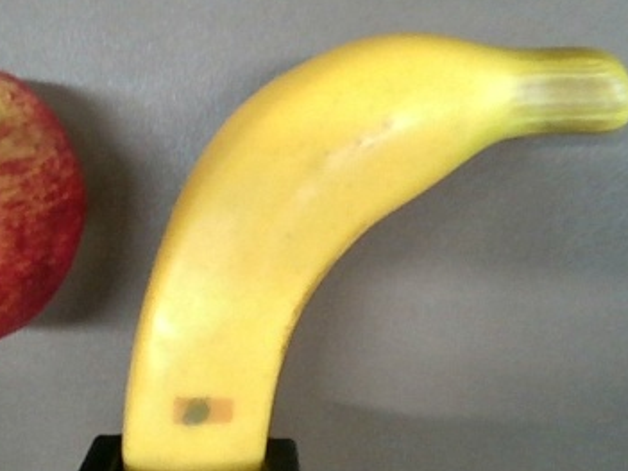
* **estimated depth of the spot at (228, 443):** 140 millimetres
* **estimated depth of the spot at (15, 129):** 140 millimetres
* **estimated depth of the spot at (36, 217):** 141 millimetres
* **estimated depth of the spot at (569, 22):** 176 millimetres
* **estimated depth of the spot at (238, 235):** 136 millimetres
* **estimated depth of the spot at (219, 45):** 180 millimetres
